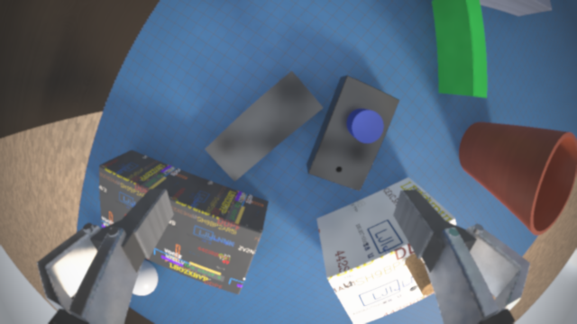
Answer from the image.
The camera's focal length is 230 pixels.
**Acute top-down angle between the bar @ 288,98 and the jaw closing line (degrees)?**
41

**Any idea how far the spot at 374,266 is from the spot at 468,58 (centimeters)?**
14.0

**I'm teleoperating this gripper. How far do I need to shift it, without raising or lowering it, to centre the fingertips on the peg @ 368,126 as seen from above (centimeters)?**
5.6

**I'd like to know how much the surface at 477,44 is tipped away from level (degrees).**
2

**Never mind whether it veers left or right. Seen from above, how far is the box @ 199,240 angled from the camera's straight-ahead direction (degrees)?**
73

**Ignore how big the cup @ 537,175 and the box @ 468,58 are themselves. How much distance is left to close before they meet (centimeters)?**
3.0

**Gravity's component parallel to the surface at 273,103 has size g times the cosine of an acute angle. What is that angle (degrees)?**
90

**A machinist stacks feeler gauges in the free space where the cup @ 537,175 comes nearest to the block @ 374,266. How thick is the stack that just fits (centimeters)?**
4.5

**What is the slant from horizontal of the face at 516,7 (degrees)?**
90

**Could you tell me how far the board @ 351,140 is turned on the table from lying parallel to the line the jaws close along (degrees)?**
71

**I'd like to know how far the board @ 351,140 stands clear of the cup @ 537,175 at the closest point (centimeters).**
7.7

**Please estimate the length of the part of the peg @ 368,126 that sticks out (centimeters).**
1.3

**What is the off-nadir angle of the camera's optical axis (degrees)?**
17

